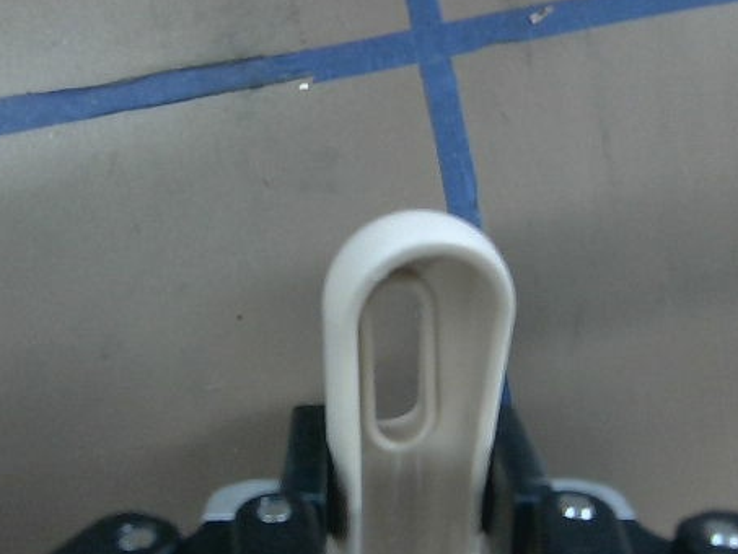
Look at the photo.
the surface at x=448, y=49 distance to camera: 0.23m
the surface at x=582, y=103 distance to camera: 0.24m
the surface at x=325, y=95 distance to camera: 0.23m
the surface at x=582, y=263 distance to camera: 0.24m
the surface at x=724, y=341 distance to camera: 0.25m
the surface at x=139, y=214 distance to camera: 0.22m
